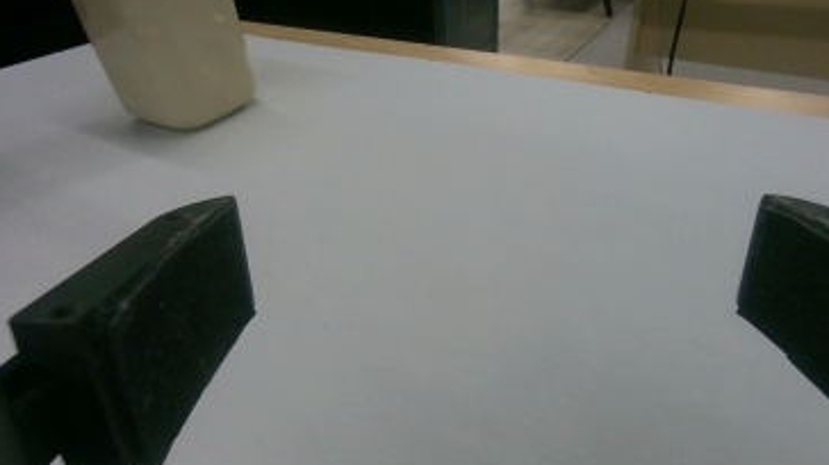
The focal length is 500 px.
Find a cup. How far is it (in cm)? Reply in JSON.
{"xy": [153, 3], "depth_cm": 31.3}
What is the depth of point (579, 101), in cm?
38.9
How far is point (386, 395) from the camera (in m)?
0.184
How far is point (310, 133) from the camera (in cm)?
36.3
